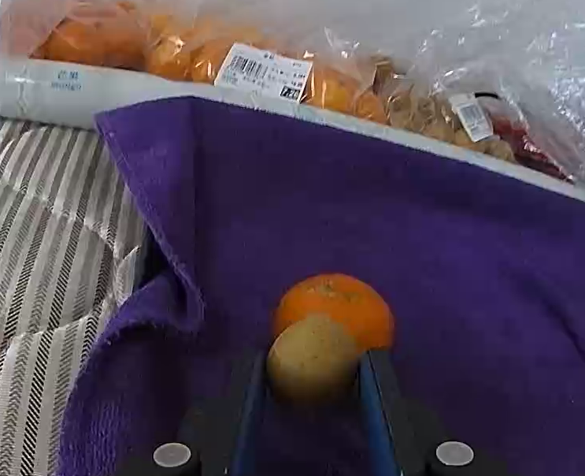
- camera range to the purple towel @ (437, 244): 9.9 in
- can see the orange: true
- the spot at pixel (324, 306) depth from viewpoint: 6.1 in
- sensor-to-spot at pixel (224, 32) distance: 12.2 in
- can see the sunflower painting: false
